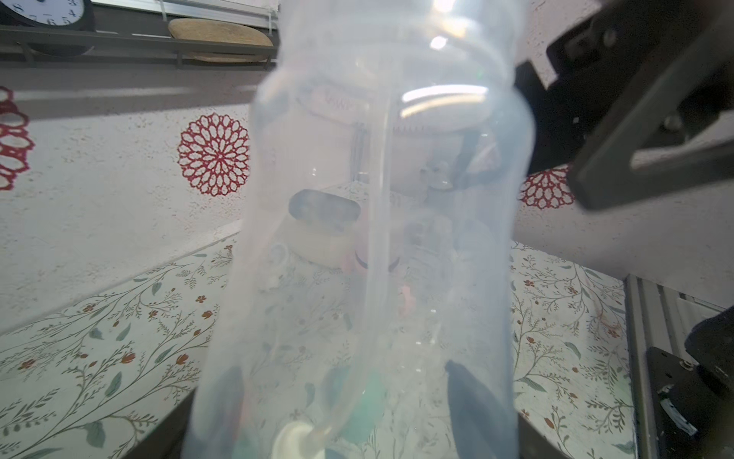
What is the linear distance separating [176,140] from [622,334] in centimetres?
85.2

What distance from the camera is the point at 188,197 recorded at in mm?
547

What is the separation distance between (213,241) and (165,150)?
0.20 metres

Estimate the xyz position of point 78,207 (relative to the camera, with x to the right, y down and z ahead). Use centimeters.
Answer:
(-44.4, -2.9, 42.0)

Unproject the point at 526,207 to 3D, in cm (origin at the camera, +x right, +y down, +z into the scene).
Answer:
(43.4, -4.5, 62.3)

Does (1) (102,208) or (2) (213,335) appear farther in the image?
(1) (102,208)

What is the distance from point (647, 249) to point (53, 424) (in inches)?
38.84

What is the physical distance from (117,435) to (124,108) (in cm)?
44.5

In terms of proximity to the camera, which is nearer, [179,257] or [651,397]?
[651,397]

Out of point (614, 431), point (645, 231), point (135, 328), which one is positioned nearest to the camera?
point (614, 431)

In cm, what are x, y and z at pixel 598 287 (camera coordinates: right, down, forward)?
(49.7, 11.2, 50.7)

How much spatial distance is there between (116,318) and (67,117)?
0.30 metres

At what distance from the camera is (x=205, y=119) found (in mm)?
529

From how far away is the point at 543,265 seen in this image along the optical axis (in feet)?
1.83

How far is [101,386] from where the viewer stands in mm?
325

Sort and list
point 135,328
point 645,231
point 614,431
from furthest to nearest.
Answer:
point 645,231 → point 135,328 → point 614,431

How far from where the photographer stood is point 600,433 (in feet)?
0.99

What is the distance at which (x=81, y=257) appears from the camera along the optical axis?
442mm

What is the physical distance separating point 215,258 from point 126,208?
0.17 m

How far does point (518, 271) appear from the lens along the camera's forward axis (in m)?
0.54

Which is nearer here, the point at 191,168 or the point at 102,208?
the point at 102,208

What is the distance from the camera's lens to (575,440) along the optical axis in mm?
296

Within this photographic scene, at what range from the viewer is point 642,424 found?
314 millimetres
